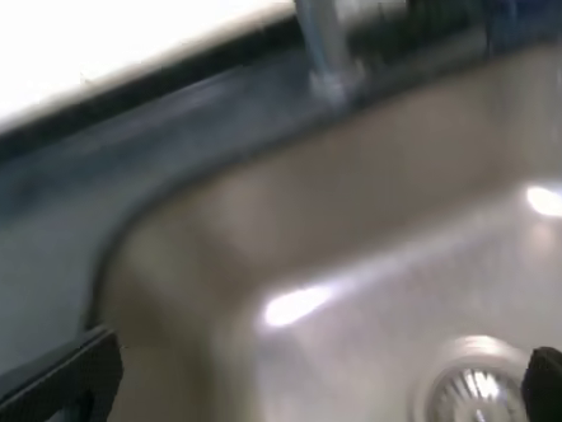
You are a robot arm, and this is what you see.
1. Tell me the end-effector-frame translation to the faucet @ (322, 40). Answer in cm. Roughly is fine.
Left: 1cm; up: 4cm; forward: 29cm.
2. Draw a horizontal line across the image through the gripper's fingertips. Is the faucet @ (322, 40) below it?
No.
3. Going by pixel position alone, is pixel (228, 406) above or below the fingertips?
Below.
